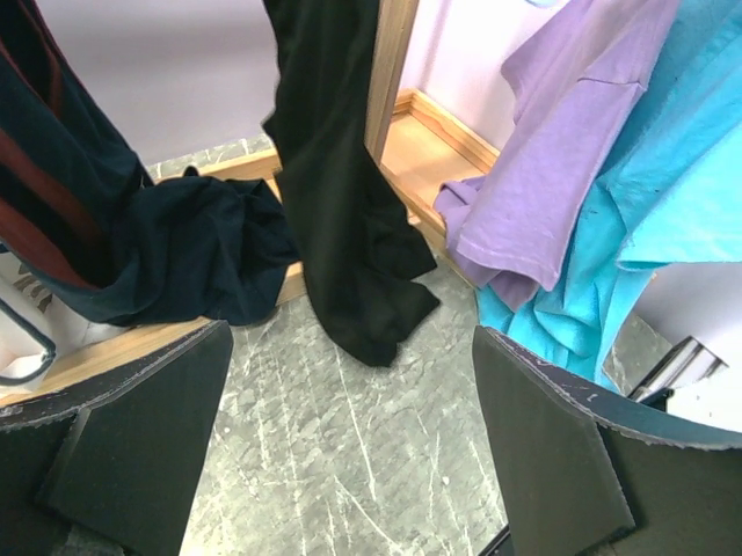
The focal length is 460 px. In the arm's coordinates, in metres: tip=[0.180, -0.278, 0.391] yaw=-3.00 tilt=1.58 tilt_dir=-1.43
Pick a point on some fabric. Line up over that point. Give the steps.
Fabric: at (577, 75)
Where the gripper would land: (284, 547)
Gap right in the image ≈ 0.169 m
Gap up in the image ≈ 0.266 m
Image right, in the arm's axes = (cos(yaw), sin(yaw)) = (cos(-3.00), sin(-3.00)) = (-0.990, -0.141)
Image up, in the arm's axes = (-sin(yaw), cos(yaw)) = (0.141, -0.990)
Move = gap right × image right + gap up × image up = 0.169 × (-0.990, -0.141) + 0.266 × (0.141, -0.990) = (-0.130, -0.287) m
Target = tip + move = (0.180, -0.278) + (-0.130, -0.287) = (0.050, -0.565) m
Distance to move = √((-0.130)² + (-0.287)²) = 0.315 m
Already lined up (within 0.02 m)? 0.315 ≥ 0.02, so no
